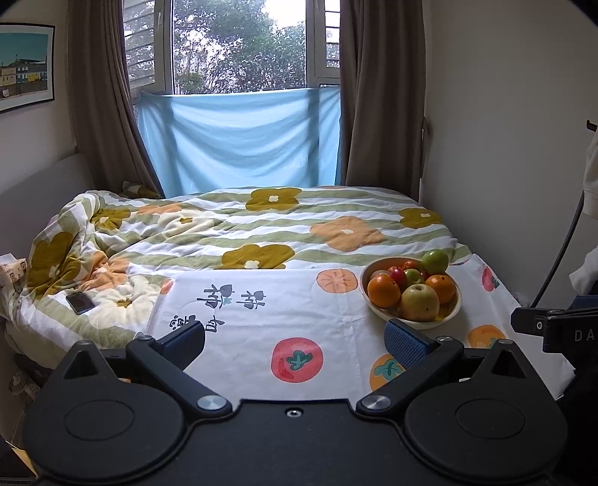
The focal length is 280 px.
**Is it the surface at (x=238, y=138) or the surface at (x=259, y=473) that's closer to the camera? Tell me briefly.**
The surface at (x=259, y=473).

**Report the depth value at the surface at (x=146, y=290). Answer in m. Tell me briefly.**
Somewhere near 0.828 m.

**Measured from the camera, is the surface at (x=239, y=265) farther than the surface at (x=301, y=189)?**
no

